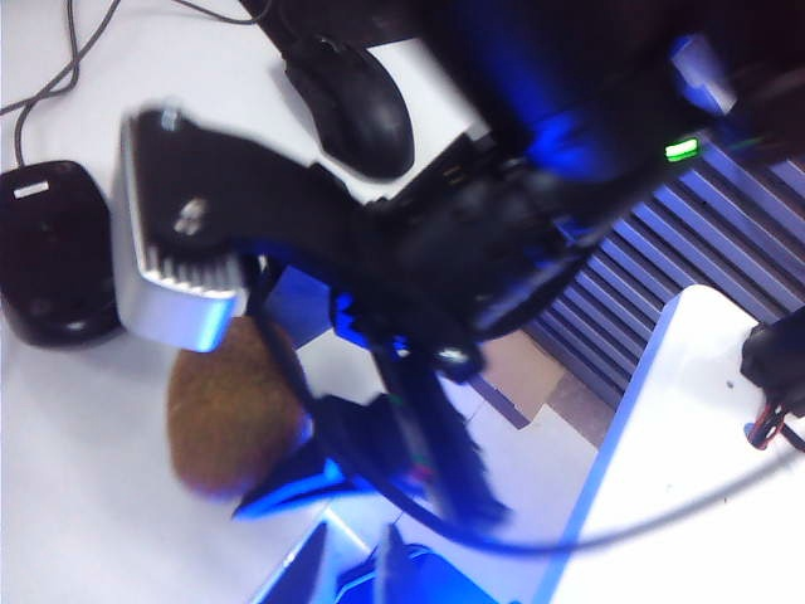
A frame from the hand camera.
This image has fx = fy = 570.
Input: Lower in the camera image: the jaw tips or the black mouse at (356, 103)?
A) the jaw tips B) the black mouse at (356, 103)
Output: A)
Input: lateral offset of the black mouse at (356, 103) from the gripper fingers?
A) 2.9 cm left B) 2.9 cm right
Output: A)
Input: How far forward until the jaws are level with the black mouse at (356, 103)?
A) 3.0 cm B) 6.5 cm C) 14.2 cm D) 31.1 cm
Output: D)
